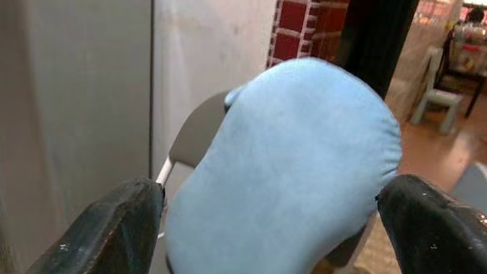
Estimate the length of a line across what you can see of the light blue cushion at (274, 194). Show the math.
True size ≈ 28.7 cm
Opposite edges: (202, 157), (359, 239)
Size in pixels = sqrt((359 - 202)^2 + (239 - 157)^2) = 177 px
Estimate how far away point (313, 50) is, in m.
0.601
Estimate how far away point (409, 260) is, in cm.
8.7
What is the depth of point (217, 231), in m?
0.543
